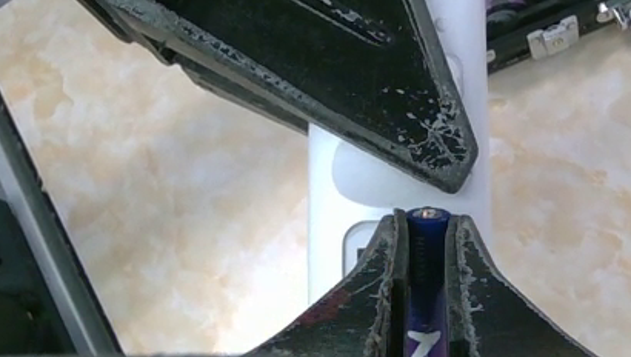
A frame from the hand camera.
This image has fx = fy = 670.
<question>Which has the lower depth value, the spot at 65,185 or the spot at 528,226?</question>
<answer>The spot at 65,185 and the spot at 528,226 differ in depth, and the closer of them is the spot at 528,226.</answer>
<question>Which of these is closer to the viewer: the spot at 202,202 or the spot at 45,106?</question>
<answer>Depth-wise, of the spot at 202,202 and the spot at 45,106, the nearer is the spot at 202,202.</answer>
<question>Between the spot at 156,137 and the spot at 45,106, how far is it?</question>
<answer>Taking depth into account, the spot at 45,106 and the spot at 156,137 are 9.8 cm apart.</answer>
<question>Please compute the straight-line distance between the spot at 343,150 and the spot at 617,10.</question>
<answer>Measured in 3D, the distance from the spot at 343,150 to the spot at 617,10 is 24.1 cm.</answer>
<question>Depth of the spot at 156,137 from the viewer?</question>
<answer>The z-distance from the camera to the spot at 156,137 is 45.6 cm.</answer>
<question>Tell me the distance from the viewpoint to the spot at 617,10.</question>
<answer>Measured from the camera, the spot at 617,10 is 32.4 cm away.</answer>
